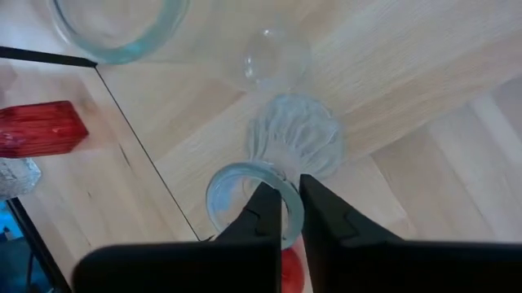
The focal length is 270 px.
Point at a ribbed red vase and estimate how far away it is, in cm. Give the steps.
Pixel: (42, 127)
Edges: (39, 104), (45, 155)
Apparent size = sqrt((45 - 39)**2 + (155 - 104)**2) = 51 px
Physical size ~ 6.0 cm
Depth = focal length * physical size / apparent size = 270 * 6.0 / 51 = 31.8 cm
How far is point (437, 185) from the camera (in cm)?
21.2
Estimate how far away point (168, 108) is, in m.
0.235
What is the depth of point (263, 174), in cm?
9.9
